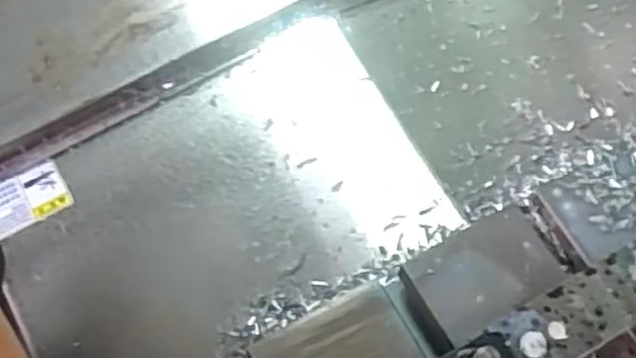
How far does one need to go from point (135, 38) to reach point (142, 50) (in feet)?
0.057

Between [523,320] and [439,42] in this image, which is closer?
[523,320]

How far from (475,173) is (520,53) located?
0.163 meters

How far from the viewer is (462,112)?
2.560 feet

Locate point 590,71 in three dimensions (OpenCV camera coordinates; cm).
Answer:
(29.5, -11.6, 82.3)

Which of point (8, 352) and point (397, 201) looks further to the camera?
point (397, 201)

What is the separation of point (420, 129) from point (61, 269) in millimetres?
367

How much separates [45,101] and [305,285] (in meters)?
0.335

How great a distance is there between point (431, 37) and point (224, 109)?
231mm

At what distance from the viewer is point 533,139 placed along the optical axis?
0.770m

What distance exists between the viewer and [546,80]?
2.655ft

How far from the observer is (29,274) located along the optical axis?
731 millimetres

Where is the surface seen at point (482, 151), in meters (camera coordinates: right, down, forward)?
(0.164, -0.027, 0.758)

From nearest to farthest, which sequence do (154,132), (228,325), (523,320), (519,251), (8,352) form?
(8,352) → (523,320) → (519,251) → (228,325) → (154,132)

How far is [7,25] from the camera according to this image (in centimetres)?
85.5

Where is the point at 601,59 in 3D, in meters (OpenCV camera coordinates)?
(0.311, -0.131, 0.836)

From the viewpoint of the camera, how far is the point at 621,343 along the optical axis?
420 millimetres

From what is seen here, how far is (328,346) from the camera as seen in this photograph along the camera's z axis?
20.98 inches

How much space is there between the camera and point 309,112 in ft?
2.548

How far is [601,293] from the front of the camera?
522 mm

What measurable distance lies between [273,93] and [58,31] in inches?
9.70

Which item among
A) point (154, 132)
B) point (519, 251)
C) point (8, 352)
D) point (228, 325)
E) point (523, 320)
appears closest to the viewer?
point (8, 352)

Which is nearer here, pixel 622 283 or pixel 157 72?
pixel 622 283
